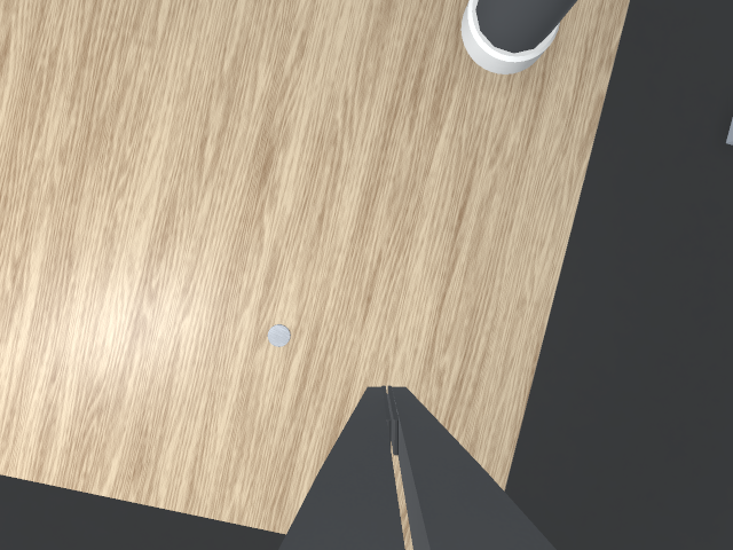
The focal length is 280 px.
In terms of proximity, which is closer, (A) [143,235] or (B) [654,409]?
(A) [143,235]

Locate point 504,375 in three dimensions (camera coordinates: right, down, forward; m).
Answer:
(0.145, 0.105, 0.294)

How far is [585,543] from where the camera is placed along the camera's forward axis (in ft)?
3.236

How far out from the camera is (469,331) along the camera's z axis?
29.1 cm

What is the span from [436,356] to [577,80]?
1.044 feet

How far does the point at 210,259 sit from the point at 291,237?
0.085 meters

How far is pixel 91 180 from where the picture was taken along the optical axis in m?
0.278

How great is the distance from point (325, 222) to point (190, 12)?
24.5 cm

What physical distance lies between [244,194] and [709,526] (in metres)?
1.807

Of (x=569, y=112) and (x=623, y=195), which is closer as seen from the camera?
(x=569, y=112)

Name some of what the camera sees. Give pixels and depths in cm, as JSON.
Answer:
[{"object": "coin", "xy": [278, 335], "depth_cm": 28.5}]

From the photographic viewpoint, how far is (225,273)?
0.284 metres

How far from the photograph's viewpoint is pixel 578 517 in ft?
3.225

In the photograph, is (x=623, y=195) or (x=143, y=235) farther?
(x=623, y=195)

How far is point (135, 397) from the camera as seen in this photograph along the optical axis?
28.5 cm

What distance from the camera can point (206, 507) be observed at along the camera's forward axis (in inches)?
11.43

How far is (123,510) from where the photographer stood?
945 mm

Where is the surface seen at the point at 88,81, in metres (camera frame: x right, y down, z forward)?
(-0.274, -0.190, 0.276)
